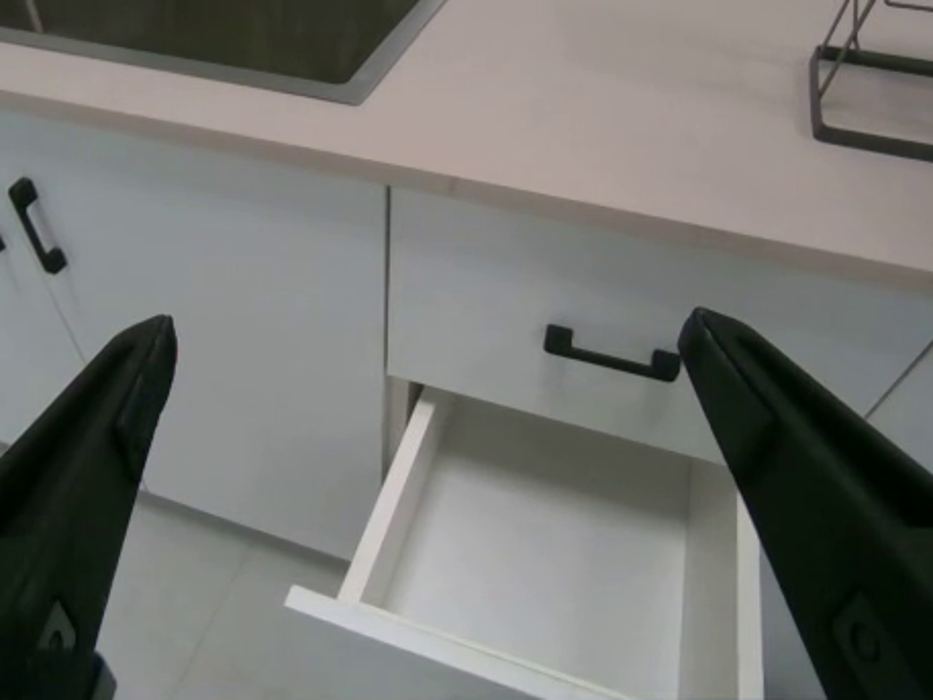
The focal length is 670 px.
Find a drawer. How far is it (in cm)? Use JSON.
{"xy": [554, 572], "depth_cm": 69.3}
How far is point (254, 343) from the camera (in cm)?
66.0
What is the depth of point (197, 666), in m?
0.930
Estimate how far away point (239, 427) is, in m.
0.779
